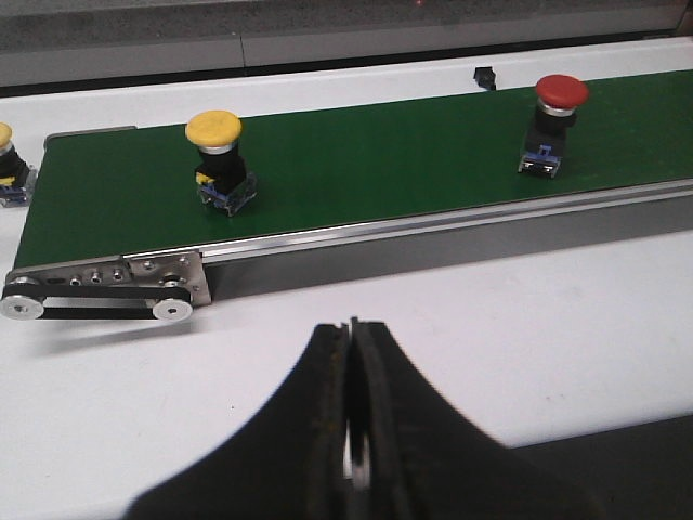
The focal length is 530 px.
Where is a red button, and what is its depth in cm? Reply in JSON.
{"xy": [559, 91], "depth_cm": 39.8}
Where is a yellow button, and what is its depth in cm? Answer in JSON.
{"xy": [212, 129], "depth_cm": 36.9}
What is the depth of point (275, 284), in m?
0.45
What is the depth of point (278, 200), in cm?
42.0
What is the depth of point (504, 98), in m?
0.51
